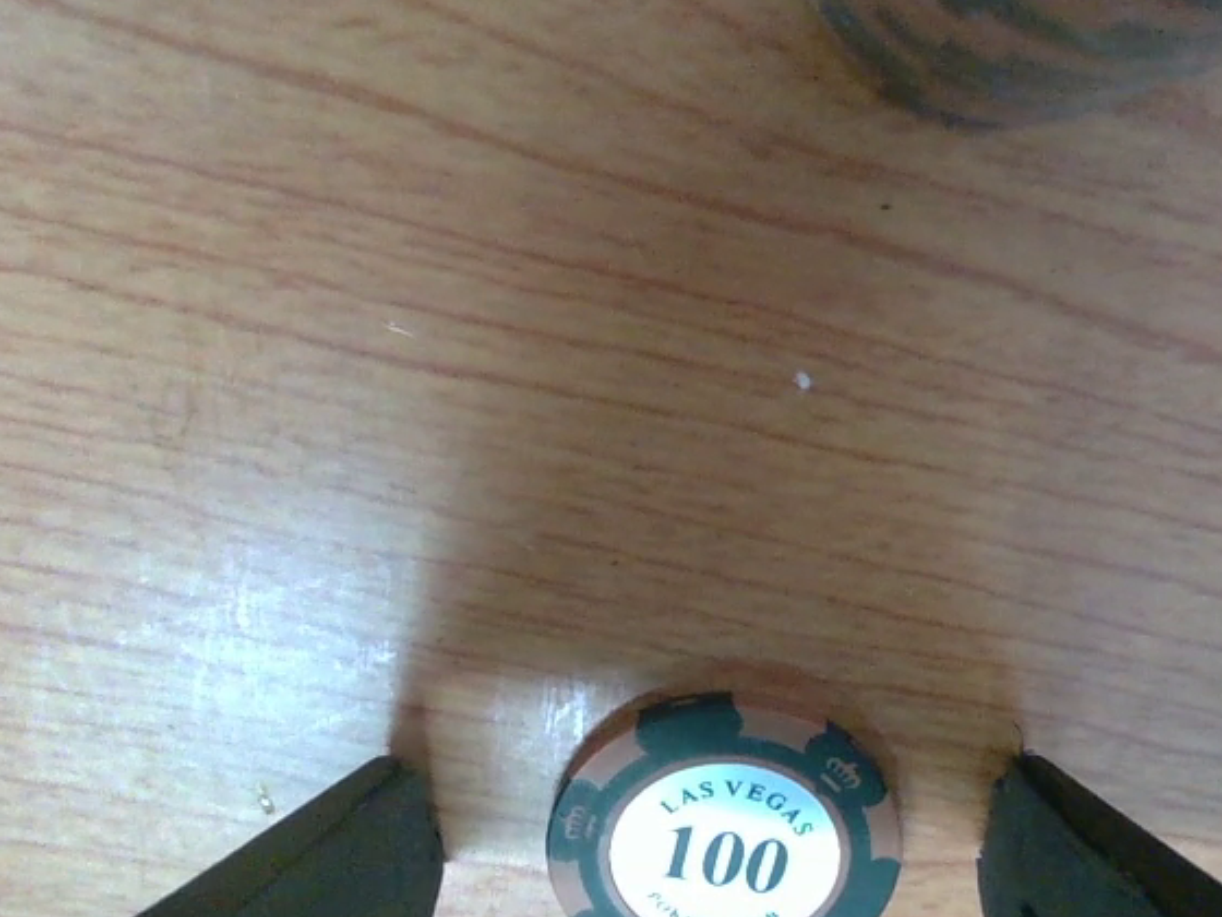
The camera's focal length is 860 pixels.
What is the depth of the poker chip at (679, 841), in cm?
9.5
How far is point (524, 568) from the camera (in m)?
0.087
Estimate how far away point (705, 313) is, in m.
0.078
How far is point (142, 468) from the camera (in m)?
0.083
